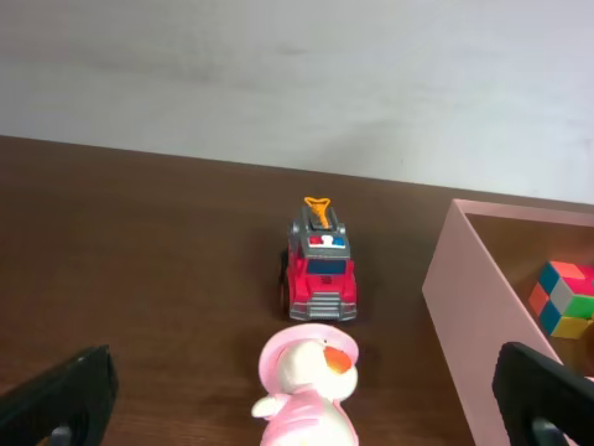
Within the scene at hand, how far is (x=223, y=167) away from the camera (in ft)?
2.012

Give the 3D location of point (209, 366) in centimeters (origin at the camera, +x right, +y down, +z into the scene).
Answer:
(-6.4, 10.5, 29.6)

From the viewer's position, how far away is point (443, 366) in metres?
0.316

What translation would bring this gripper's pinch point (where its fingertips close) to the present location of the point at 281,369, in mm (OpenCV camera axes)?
(-11, 57, 153)

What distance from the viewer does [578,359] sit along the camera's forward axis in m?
0.333

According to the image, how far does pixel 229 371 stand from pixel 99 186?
0.345 metres

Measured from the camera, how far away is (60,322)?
319 millimetres

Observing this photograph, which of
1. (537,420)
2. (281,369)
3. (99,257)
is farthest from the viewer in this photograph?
(99,257)

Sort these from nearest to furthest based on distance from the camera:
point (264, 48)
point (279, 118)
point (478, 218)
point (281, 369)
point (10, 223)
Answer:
point (281, 369) → point (478, 218) → point (10, 223) → point (264, 48) → point (279, 118)

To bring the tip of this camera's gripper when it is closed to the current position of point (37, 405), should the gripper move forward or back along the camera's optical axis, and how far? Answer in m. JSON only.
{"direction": "back", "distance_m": 0.025}

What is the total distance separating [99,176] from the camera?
0.548 meters

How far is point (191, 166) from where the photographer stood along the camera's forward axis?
0.606 m

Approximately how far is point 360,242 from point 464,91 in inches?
11.01

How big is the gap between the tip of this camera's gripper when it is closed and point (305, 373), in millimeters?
156

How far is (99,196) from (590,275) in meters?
0.540

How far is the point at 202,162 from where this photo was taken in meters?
0.619

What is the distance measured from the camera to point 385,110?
0.580m

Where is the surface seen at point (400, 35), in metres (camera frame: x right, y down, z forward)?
(0.137, -0.249, 0.528)

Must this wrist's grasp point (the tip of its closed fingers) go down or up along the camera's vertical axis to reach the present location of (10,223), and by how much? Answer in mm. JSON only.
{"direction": "up", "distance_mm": 33}

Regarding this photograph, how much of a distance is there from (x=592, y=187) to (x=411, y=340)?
491 mm

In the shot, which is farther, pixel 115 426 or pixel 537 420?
pixel 115 426

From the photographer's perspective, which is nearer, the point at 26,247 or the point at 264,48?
the point at 26,247

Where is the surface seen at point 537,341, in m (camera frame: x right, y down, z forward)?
(0.130, 0.064, 0.212)

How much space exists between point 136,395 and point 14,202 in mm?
329

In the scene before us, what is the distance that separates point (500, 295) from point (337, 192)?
0.341 m

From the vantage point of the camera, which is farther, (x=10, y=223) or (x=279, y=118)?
(x=279, y=118)

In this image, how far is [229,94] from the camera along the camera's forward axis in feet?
1.908
